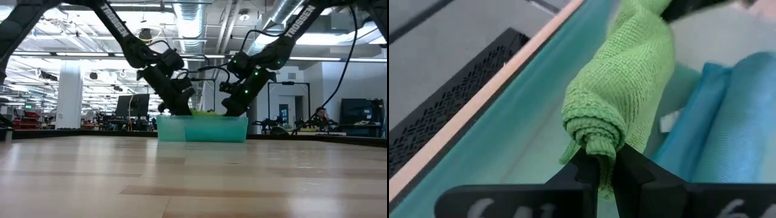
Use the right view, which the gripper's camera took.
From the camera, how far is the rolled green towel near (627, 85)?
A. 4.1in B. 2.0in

A.

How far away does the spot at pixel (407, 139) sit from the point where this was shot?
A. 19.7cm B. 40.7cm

B.

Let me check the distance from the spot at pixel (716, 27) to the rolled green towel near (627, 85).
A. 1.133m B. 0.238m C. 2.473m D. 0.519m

B.

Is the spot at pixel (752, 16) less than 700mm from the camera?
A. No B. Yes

B.

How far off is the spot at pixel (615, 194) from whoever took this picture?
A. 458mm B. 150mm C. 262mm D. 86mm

D.

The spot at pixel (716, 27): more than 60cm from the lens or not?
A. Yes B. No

B.

